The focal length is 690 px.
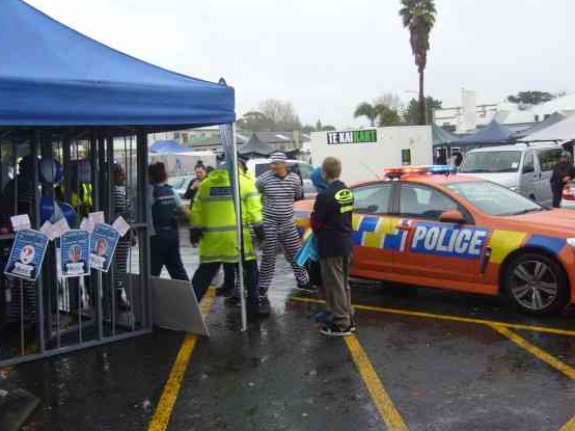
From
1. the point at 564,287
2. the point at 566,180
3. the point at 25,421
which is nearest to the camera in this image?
the point at 25,421

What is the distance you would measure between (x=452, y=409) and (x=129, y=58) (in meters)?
4.10

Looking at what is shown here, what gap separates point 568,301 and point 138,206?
14.1 ft

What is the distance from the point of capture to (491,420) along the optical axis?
443 cm

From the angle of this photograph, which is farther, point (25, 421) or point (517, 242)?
point (517, 242)

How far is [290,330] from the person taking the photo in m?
6.79

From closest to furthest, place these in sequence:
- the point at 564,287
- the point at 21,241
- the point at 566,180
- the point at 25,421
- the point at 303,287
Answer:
the point at 25,421, the point at 21,241, the point at 564,287, the point at 303,287, the point at 566,180

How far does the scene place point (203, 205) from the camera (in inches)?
278

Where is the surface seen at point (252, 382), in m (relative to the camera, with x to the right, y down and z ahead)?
(-0.27, 1.29, 5.30)

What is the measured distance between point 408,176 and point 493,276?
5.61 feet

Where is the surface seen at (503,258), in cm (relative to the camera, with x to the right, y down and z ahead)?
(222, 44, 708)

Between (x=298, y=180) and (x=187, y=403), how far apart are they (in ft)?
12.7

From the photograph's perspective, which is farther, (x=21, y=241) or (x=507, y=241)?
(x=507, y=241)

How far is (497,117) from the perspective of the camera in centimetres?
6721

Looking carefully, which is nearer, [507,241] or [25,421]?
[25,421]

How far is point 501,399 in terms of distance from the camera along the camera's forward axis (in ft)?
15.7

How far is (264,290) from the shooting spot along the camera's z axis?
787 centimetres

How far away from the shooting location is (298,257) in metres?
7.00

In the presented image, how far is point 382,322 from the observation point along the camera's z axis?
703 cm

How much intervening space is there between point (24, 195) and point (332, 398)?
3317 millimetres

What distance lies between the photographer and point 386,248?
793cm

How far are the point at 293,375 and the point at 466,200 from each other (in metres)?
3.23

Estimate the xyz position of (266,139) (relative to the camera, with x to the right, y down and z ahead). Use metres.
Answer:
(-1.70, -6.04, 54.97)
